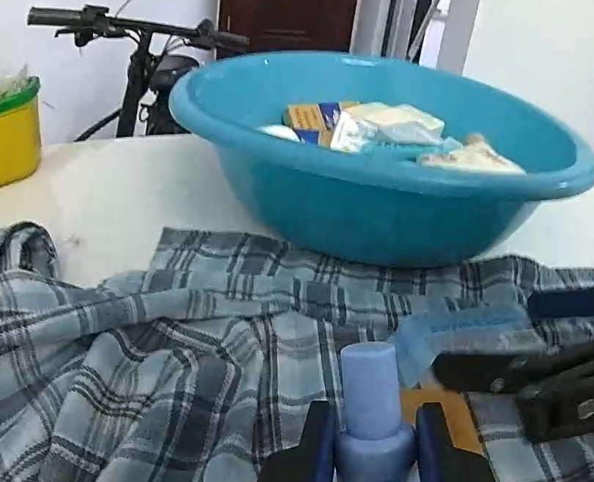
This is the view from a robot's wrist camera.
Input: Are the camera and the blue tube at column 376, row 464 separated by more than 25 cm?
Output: no
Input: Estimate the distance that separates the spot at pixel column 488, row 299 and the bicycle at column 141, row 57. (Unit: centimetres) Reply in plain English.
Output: 78.9 cm or so.
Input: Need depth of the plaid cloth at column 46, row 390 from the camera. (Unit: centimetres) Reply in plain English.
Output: About 18.3 cm from the camera.
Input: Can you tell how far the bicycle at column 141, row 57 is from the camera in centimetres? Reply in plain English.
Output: Its depth is about 80.0 cm.
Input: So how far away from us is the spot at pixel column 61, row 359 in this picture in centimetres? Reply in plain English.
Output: Looks like 20.3 cm.
